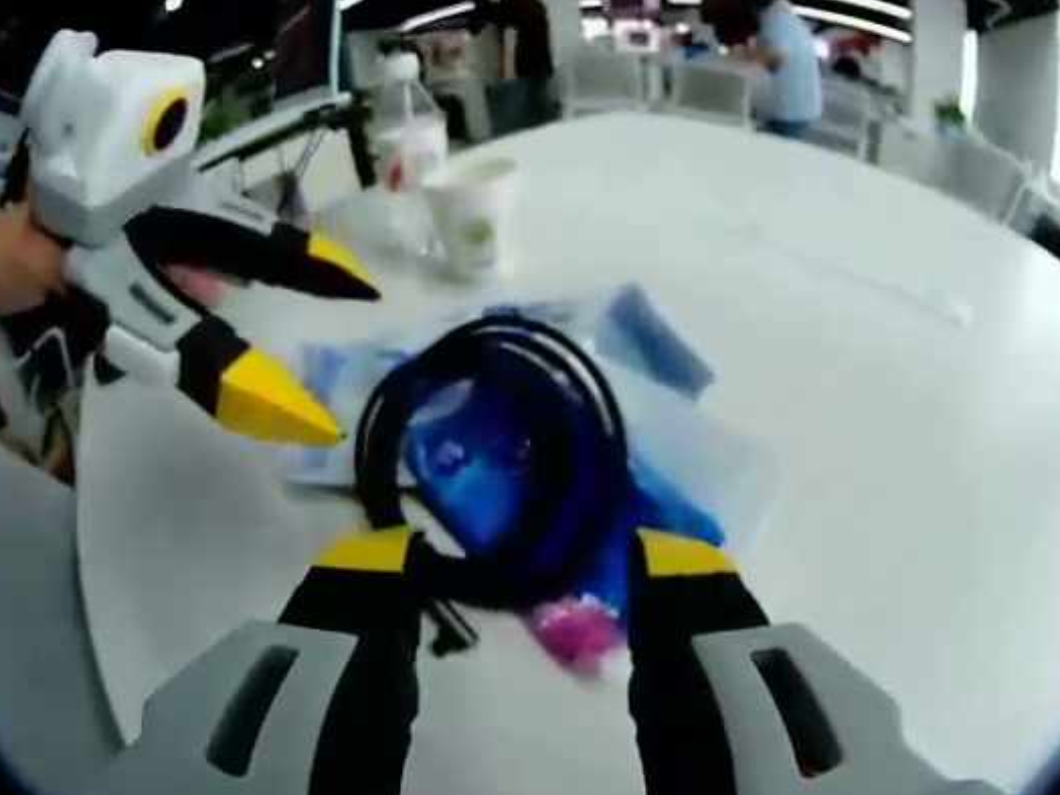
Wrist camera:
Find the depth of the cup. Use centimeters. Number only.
27.3
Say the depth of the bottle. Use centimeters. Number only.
30.2
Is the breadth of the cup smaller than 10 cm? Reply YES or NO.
YES.
